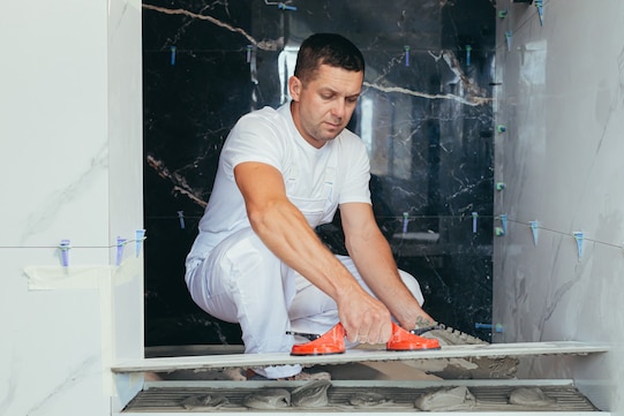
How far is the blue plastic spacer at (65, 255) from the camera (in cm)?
197.2
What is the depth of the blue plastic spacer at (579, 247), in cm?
234.7
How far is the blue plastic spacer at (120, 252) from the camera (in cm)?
205.9
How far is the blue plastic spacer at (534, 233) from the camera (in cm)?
290.8
